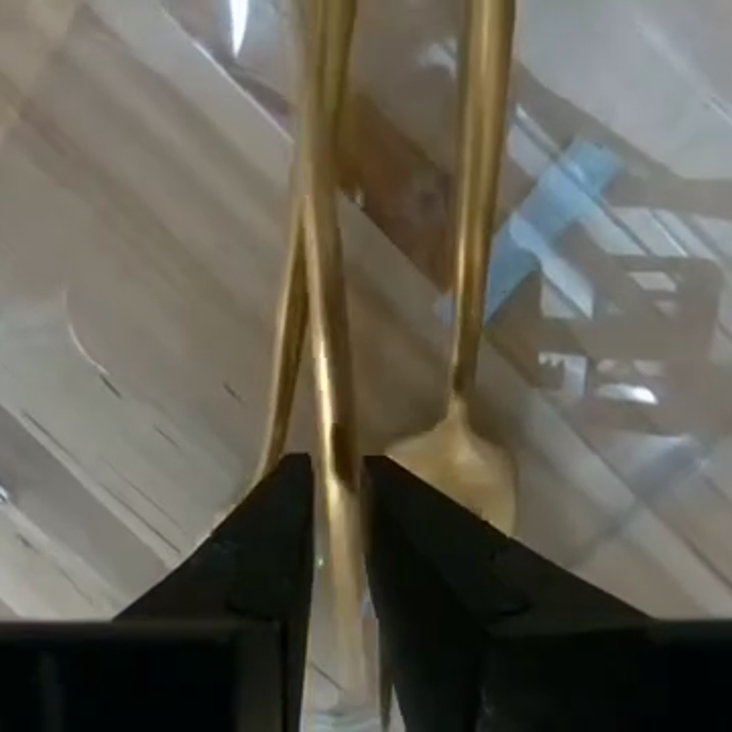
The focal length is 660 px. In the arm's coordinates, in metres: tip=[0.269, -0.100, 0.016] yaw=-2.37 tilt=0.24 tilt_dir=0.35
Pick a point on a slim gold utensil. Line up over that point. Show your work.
Slim gold utensil: at (448, 456)
Spot straight below the gripper: (362, 430)
Gap right in the picture ≈ 0.018 m
Gap up in the picture ≈ -0.003 m
Picture right, in the arm's axes = (cos(yaw), sin(yaw)) = (cos(-2.37), sin(-2.37)) = (-0.717, -0.697)
Picture up, in the arm's axes = (-sin(yaw), cos(yaw)) = (0.697, -0.717)
Move = gap right * picture right + gap up * picture up = 0.018 * (-0.717, -0.697) + (-0.003) * (0.697, -0.717) = (-0.015, -0.010) m
Goal = tip + move = (0.269, -0.100) + (-0.015, -0.010) = (0.254, -0.110) m
Length of the move = sqrt((-0.015)^2 + (-0.010)^2) = 0.018 m
Lined up to begin with (within 0.02 m)? 0.018 < 0.02, so yes
